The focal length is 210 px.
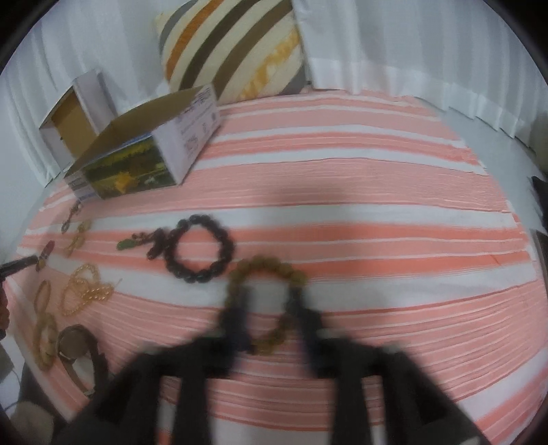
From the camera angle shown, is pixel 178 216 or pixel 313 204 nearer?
pixel 313 204

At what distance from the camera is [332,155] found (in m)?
0.246

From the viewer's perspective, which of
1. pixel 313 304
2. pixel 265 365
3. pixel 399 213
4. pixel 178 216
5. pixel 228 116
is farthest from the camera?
pixel 228 116

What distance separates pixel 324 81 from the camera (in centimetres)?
41.6

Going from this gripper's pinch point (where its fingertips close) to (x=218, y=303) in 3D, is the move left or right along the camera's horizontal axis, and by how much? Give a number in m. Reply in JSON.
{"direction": "left", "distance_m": 0.041}

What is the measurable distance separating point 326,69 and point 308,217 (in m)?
0.464

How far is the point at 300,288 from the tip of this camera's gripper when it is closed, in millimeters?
27

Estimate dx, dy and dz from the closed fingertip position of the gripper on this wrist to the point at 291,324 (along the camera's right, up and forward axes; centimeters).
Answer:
(1.3, -2.3, 0.5)

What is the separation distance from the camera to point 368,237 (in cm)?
16.6

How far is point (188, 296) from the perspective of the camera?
0.520ft

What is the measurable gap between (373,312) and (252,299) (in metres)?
0.088

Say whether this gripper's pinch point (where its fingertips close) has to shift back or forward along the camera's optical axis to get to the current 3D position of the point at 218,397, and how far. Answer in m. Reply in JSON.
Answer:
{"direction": "back", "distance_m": 0.023}

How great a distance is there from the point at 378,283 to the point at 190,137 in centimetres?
28.5

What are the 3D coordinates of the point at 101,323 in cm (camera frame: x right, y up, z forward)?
(-17.2, -8.9, 14.8)

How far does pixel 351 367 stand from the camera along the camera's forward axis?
2.30 inches

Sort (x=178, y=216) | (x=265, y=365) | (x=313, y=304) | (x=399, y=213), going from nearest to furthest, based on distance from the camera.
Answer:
(x=265, y=365) → (x=313, y=304) → (x=399, y=213) → (x=178, y=216)

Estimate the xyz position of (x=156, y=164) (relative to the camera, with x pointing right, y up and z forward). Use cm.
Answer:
(-14.4, 9.1, 22.6)

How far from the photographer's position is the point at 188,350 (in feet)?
0.235

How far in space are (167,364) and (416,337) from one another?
0.150 m

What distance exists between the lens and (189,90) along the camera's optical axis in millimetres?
305

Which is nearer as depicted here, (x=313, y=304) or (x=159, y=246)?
(x=313, y=304)

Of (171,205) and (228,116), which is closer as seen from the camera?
(171,205)

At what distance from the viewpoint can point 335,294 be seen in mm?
142

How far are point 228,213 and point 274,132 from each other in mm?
179

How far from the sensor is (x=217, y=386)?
4.39 inches

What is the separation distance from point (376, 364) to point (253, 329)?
0.301 feet

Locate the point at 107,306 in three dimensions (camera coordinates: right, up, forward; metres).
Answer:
(-0.169, -0.073, 0.159)
